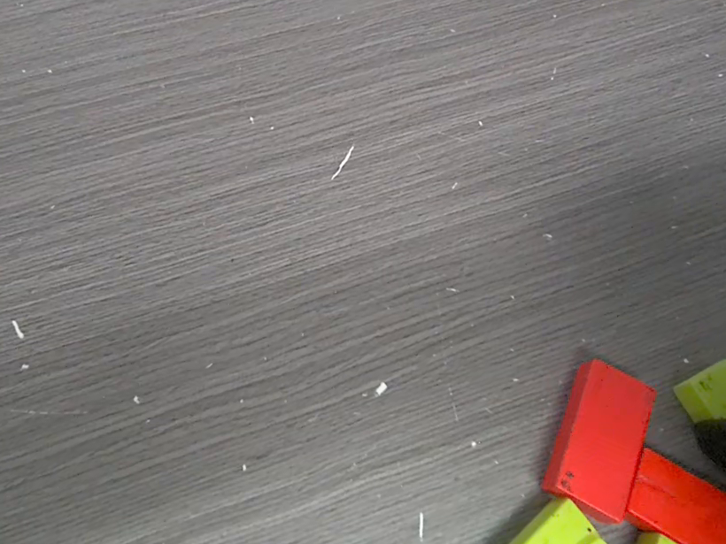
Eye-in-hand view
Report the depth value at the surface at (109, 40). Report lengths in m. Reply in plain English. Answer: About 0.331 m.
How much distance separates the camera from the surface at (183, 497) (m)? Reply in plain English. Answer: Its depth is about 0.251 m.
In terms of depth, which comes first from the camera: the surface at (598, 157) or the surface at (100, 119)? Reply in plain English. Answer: Pretty sure it's the surface at (100, 119).
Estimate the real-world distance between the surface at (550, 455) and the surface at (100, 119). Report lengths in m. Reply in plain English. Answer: Best guess: 0.278 m.
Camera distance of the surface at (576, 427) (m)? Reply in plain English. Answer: 0.285 m, roughly.
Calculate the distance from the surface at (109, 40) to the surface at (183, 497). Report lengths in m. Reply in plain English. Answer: About 0.248 m apart.
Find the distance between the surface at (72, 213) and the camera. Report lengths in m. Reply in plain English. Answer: Looks like 0.287 m.
